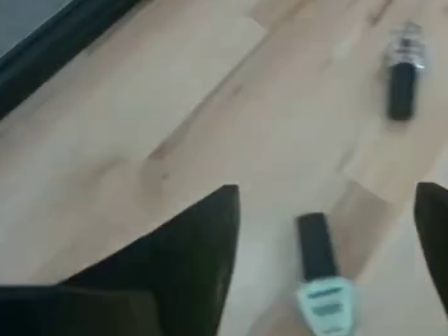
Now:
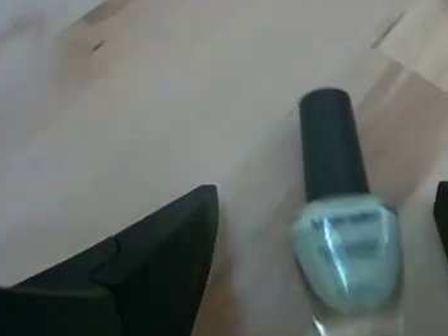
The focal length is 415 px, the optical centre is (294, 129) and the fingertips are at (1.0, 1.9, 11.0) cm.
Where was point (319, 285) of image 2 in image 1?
[314, 330]
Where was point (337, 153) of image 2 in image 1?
[320, 253]
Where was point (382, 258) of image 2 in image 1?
[345, 311]
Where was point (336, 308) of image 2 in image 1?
out of view
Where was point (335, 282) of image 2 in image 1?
[320, 326]
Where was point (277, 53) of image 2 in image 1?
[278, 176]
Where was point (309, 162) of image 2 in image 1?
[304, 258]
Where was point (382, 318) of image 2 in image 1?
out of view
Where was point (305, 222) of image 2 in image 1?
[303, 293]
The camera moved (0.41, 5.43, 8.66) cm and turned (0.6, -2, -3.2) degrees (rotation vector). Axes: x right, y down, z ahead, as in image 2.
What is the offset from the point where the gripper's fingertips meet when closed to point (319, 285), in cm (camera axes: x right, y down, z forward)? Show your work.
Same point in image 1: (314, 330)
Lens distortion: small
Corrected for the turn = (314, 330) rotated by (-0.6, 2, 3.2) degrees = (317, 337)
Parallax in y = 337 − 285 = 52 px
Pixels from centre = 337 − 129 = 208 px
Depth = (focal length × move down − pixels from centre × move ahead) / parallax = (415 × 5.43 − 208 × 8.66) / 52 = (2253.45 − 1801.28) / 52 = 452.17 / 52 = 8.7 cm
Right of the camera = (x − centre x) × depth / focal length = (319 − 294) × 8.7 / 415 = 0.5 cm
Down from the camera = (y − centre y) × depth / focal length = (285 − 129) × 8.7 / 415 = 3.3 cm
From the fingertips = (right, down, depth) − fingertips = (0.5, 3.3, 8.7) − (1.0, 1.9, 11.0) = (-0.5, 1.4, -2.3) cm
Between the fingers? maybe
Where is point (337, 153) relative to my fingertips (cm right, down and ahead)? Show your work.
Same point in image 1: (320, 253)
Lens distortion: small
Corrected for the turn = (320, 253) rotated by (-0.6, 2, 3.2) degrees = (328, 260)
Parallax in y = 260 − 153 = 107 px
Pixels from centre = 260 − 129 = 131 px
Depth = (focal length × move down − pixels from centre × move ahead) / parallax = (415 × 5.43 − 131 × 8.66) / 107 = (2253.45 − 1134.46) / 107 = 1118.99 / 107 = 10.5 cm
Right of the camera = (x − centre x) × depth / focal length = (337 − 294) × 10.5 / 415 = 1.1 cm
Down from the camera = (y − centre y) × depth / focal length = (153 − 129) × 10.5 / 415 = 0.6 cm
From the fingertips = (right, down, depth) − fingertips = (1.1, 0.6, 10.5) − (1.0, 1.9, 11.0) = (0.1, -1.3, -0.5) cm
Between the fingers? maybe
